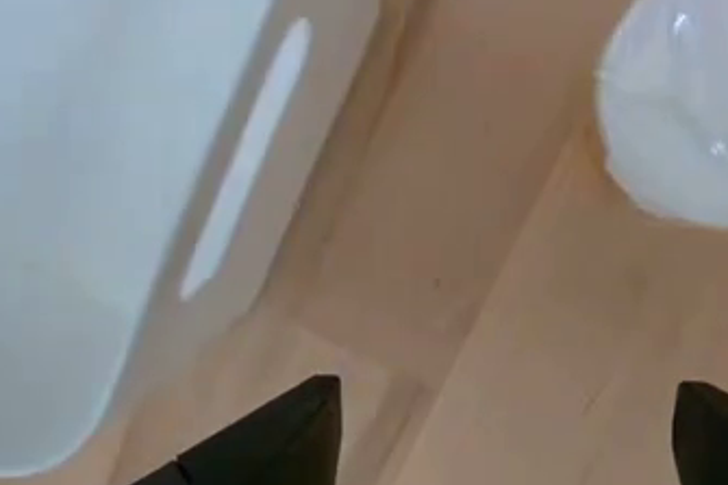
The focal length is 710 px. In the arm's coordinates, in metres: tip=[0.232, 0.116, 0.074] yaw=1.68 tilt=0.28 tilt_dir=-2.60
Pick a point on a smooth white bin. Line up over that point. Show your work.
Smooth white bin: pixel (27, 181)
Where the gripper would land: (520, 337)
Error right in the picture ≈ -0.135 m
Error up in the picture ≈ 0.043 m
Picture right, in the arm's axes = (cos(yaw), sin(yaw)) = (cos(1.68), sin(1.68)) = (-0.109, 0.994)
Picture up, in the arm's axes = (-sin(yaw), cos(yaw)) = (-0.994, -0.109)
Move = error right × picture right + error up × picture up = -0.135 × (-0.109, 0.994) + 0.043 × (-0.994, -0.109) = (-0.028, -0.139) m
New position = tip + move = (0.232, 0.116) + (-0.028, -0.139) = (0.204, -0.023) m
Length of the move = √((-0.028)² + (-0.139)²) = 0.142 m
Lined up before moving (within 0.02 m)? 0.142 ≥ 0.02, so no
